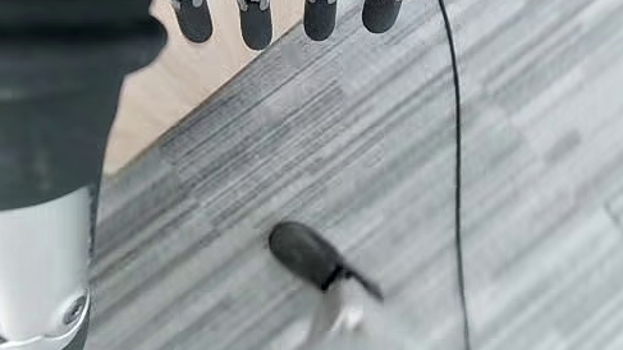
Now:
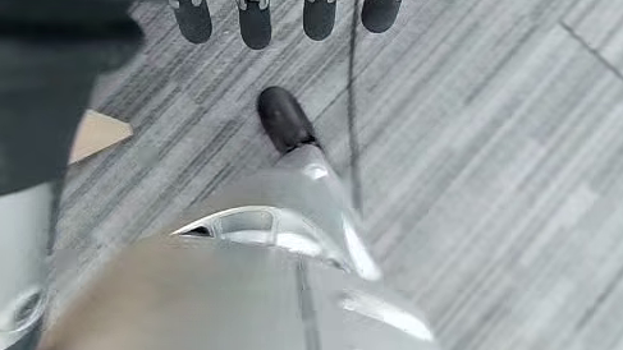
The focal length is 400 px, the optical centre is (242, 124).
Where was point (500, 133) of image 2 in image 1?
[525, 316]
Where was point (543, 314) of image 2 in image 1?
out of view
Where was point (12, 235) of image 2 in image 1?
on the gripper
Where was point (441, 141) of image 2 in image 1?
[462, 313]
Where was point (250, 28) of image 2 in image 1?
on the gripper
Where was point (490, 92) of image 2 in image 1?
[521, 269]
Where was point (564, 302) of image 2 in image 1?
out of view
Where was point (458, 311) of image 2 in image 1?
out of view
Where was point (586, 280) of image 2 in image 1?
out of view
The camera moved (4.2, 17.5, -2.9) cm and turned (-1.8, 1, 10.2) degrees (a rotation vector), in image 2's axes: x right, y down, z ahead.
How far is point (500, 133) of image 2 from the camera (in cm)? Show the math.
Same point in image 1: (525, 316)
Lens distortion: small
With the camera's turn undone = (525, 316) rotated by (1.8, -1, -10.2) degrees = (539, 248)
Shift in y = 248 − 133 = 115 px
Pixels from centre = 248 − 124 = 124 px
Depth = (focal length × move down − pixels from centre × move ahead) / shift = (400 × 17.5 − 124 × (-2.9)) / 115 = (7000 − (-359.6)) / 115 = 7359.6 / 115 = 64.0 cm
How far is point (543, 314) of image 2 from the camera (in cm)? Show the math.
Same point in image 1: out of view, so can't triangulate
Estimated depth ≈ 61.9 cm
